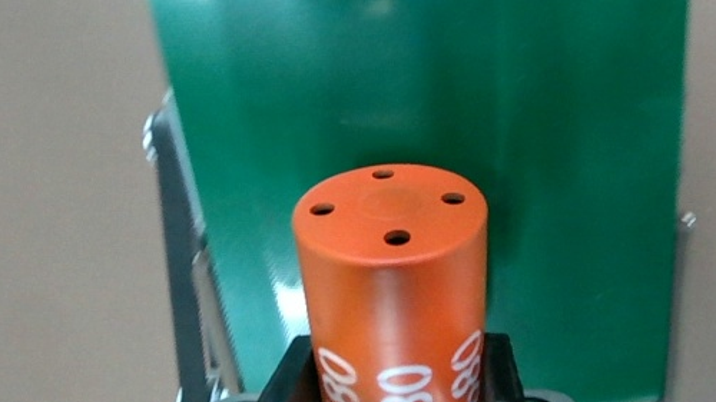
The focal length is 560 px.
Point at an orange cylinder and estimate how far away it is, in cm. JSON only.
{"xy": [390, 235], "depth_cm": 12.0}
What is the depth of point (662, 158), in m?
0.165
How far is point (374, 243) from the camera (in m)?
0.115
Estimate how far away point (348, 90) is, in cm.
16.0
